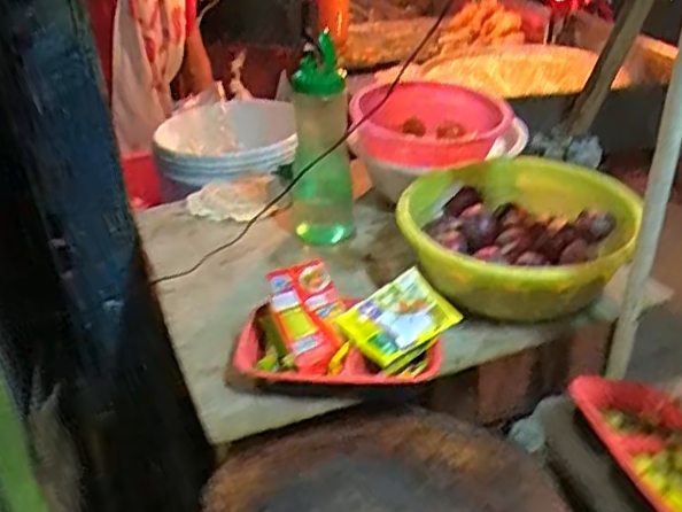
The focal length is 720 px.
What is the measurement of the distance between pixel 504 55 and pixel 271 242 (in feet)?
3.424

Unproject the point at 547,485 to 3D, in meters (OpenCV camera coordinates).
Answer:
(0.207, 0.230, 0.723)

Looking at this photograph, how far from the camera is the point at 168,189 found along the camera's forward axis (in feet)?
4.303

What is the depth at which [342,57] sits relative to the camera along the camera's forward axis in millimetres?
1883

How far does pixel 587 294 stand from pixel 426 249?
0.194 meters

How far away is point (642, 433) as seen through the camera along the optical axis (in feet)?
2.367

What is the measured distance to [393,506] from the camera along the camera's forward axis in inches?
27.87

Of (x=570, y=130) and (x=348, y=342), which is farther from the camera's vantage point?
(x=570, y=130)

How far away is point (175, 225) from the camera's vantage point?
110.1 centimetres

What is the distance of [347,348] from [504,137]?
48.4 centimetres

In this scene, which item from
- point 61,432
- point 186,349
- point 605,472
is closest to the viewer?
point 605,472

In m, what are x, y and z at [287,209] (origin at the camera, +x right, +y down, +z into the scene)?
(-0.079, -0.069, 1.067)

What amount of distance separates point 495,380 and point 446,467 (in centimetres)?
24.8

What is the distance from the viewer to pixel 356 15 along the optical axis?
6.606ft

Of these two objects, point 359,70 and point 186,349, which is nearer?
point 186,349

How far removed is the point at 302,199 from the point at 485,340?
365 mm

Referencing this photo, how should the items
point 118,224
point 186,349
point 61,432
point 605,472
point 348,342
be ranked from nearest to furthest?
point 605,472 < point 348,342 < point 186,349 < point 118,224 < point 61,432

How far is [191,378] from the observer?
0.803 metres

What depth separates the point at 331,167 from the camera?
1.063m

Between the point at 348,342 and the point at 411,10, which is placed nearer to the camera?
the point at 348,342

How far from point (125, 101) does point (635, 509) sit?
1.542 m

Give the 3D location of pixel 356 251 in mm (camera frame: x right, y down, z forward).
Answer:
(22, -6, 1031)

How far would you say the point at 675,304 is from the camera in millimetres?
2479
